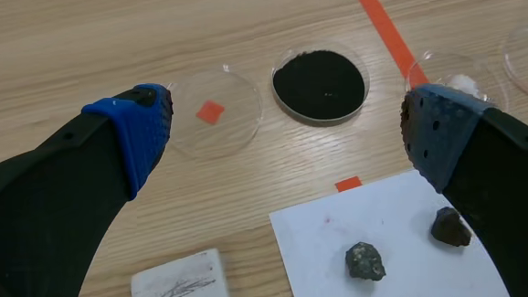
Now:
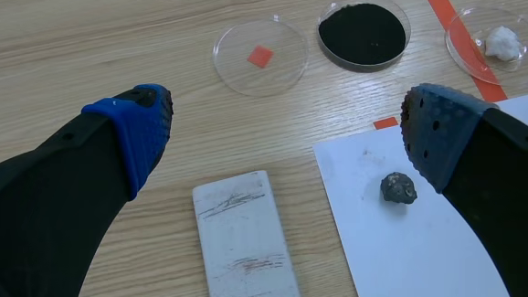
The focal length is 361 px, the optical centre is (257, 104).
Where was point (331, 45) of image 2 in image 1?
[286, 97]
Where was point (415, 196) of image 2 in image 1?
[383, 274]
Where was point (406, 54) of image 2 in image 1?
[366, 105]
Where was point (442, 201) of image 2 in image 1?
[412, 273]
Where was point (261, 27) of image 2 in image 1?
[211, 79]
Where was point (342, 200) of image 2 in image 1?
[303, 279]
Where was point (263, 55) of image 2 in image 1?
[214, 110]
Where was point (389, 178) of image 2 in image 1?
[354, 251]
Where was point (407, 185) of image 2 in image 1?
[374, 260]
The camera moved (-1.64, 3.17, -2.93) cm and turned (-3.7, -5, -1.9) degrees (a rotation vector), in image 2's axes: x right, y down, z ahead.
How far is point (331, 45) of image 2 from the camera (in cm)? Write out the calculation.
In image 1: (286, 97)
Lens distortion: small
Without the rotation = (286, 97) rotated by (3.7, 5, 1.9) degrees = (319, 75)
Disparity in y = 75 - 45 = 30 px
Pixels from centre = 75 - 104 = -29 px
Depth = (focal length * move down - pixels from centre * move ahead) / disparity = (361 * 3.17 - (-29) * (-2.93)) / 30 = (1144.37 - 84.97) / 30 = 1059.4 / 30 = 35.3 cm
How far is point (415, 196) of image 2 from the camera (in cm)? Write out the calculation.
In image 1: (383, 274)
Lens distortion: small
Without the rotation = (383, 274) rotated by (3.7, 5, 1.9) degrees = (410, 256)
Disparity in y = 256 - 196 = 60 px
Pixels from centre = 256 - 104 = 152 px
Depth = (focal length * move down - pixels from centre * move ahead) / disparity = (361 * 3.17 - 152 * (-2.93)) / 60 = (1144.37 - (-445.36)) / 60 = 1589.73 / 60 = 26.5 cm
